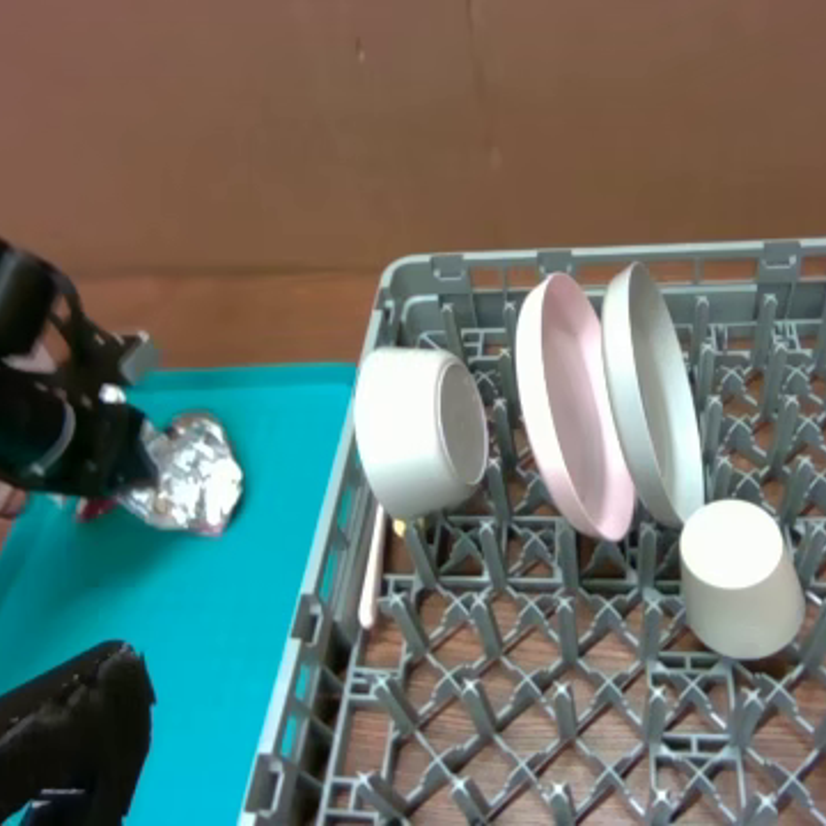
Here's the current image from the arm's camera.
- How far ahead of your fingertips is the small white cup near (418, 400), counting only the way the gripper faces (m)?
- 0.340 meters
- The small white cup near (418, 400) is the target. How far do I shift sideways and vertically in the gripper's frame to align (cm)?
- left by 4.9 centimeters, then down by 11.1 centimeters
